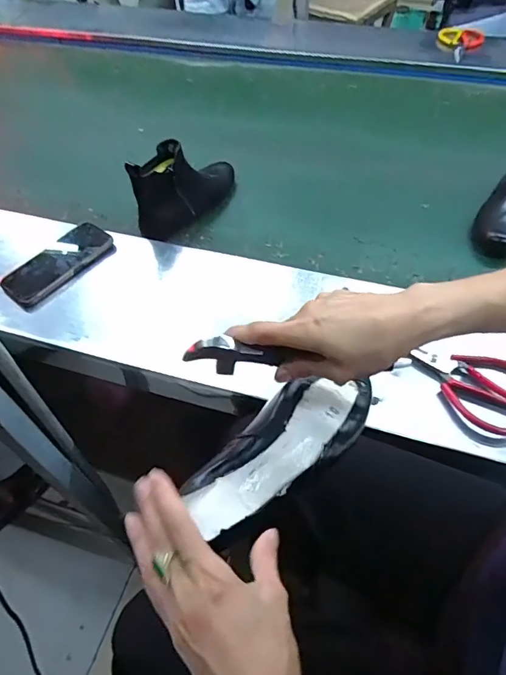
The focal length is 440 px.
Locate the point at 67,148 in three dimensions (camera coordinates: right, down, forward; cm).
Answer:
(-38.4, -39.2, 91.7)

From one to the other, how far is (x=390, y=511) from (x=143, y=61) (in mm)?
1267

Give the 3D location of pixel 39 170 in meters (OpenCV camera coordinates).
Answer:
(-0.431, -0.337, 0.894)

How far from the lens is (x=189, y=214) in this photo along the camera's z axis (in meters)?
0.77

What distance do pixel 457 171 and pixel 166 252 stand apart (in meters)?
0.59

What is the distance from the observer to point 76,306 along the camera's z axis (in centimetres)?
64.6

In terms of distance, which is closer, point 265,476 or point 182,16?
point 265,476

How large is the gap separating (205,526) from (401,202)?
681mm

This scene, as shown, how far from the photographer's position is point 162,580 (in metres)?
0.28

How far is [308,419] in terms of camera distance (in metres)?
0.39

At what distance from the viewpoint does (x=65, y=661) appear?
104.1 cm

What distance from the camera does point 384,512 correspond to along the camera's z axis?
47.3 cm

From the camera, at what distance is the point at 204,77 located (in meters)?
1.15

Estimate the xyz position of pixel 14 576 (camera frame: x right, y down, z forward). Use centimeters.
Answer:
(-59.2, 59.3, 109.9)

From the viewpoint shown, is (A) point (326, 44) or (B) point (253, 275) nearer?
(B) point (253, 275)

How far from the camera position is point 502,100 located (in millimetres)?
993

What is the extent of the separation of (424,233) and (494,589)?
22.26 inches

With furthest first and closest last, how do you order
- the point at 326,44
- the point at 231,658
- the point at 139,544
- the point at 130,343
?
1. the point at 326,44
2. the point at 130,343
3. the point at 139,544
4. the point at 231,658

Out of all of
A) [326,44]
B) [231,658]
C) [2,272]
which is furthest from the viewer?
[326,44]

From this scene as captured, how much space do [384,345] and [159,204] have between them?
0.50 m

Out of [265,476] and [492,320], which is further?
[265,476]

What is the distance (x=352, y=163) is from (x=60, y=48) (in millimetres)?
955

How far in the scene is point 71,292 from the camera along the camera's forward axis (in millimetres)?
659
